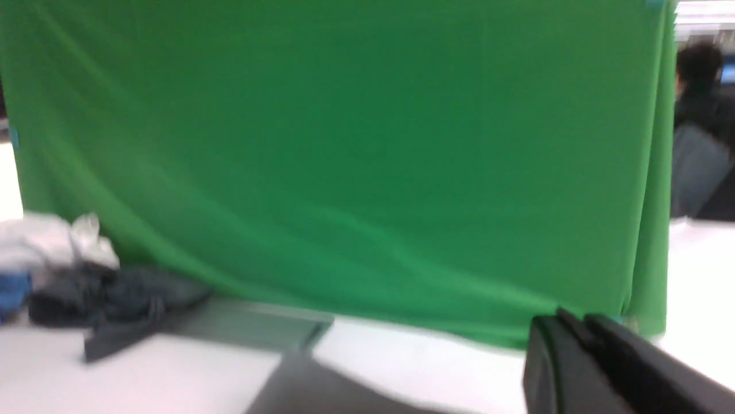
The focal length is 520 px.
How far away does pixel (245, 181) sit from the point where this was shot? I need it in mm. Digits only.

799

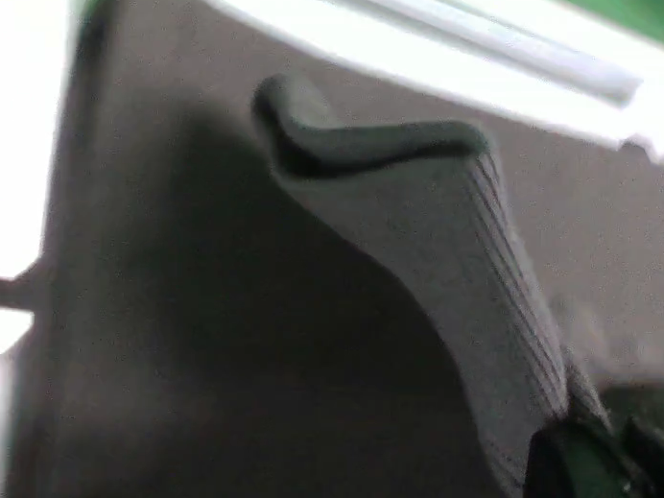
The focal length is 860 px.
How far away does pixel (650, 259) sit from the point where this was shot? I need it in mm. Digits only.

251

